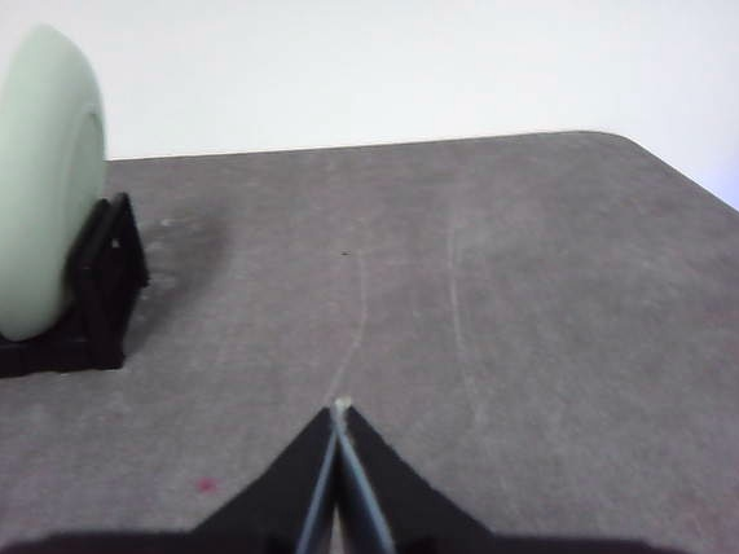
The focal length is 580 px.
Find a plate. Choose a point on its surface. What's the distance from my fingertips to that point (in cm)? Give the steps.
Where the fingertips would meet: at (339, 421), depth ≈ 13.4 cm
Plate: at (43, 177), depth ≈ 31.0 cm
Forward = object depth − fingertip depth = 31.0 − 13.4 = 17.6 cm
Right of the fingertips ≈ -15.7 cm
Down from the fingertips ≈ -9.5 cm
Straight-line distance = √(forward² + right² + down²) = √(17.6² + (-15.7)² + (-9.5)²) = 25.4 cm
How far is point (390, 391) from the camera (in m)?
0.365
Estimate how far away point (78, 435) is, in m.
0.343
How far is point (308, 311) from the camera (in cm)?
44.1
